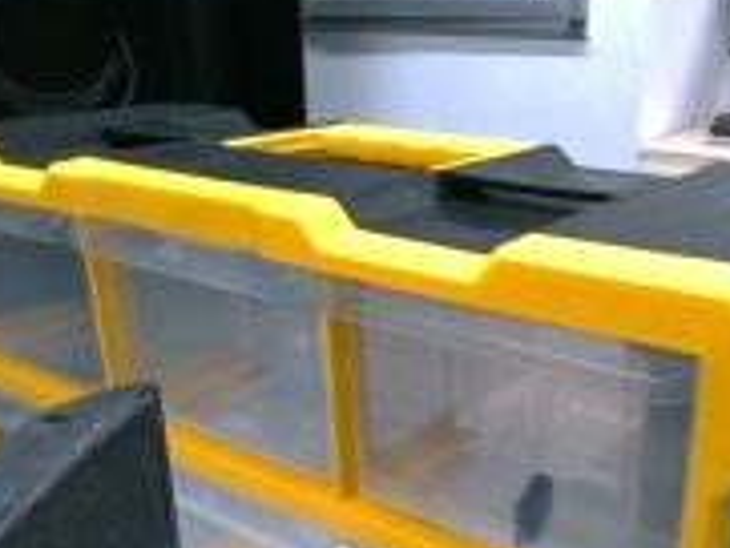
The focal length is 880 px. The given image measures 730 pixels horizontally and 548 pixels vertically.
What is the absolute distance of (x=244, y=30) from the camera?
5.107 feet

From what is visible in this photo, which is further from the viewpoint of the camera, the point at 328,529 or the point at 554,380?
the point at 328,529

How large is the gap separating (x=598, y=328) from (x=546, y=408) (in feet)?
0.133

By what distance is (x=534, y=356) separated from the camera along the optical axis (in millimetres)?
213

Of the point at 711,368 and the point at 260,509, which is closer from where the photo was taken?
the point at 711,368

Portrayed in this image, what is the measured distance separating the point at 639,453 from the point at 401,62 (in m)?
1.510

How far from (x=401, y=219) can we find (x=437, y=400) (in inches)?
2.27

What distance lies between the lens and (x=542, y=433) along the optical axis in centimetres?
23.2

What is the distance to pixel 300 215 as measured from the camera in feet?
0.843

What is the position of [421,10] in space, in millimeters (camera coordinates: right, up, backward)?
(108, 471, -1625)

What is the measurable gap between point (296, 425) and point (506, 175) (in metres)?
0.110

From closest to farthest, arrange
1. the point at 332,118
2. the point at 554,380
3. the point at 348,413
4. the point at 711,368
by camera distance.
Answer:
the point at 711,368
the point at 554,380
the point at 348,413
the point at 332,118

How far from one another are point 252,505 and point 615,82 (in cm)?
123.2

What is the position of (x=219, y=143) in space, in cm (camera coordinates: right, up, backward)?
(-5.7, 5.2, -37.8)

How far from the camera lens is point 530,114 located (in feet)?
4.939

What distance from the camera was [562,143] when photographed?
147.8 centimetres

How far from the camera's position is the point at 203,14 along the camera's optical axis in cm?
154.6

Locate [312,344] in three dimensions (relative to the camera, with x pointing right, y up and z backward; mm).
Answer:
(-16, -23, -282)

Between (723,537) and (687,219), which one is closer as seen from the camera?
(723,537)

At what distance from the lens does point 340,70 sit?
1.759 metres

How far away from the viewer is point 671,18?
1427 mm

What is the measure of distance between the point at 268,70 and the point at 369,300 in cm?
135.2

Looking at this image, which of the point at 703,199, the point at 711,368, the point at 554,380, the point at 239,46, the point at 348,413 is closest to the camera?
the point at 711,368
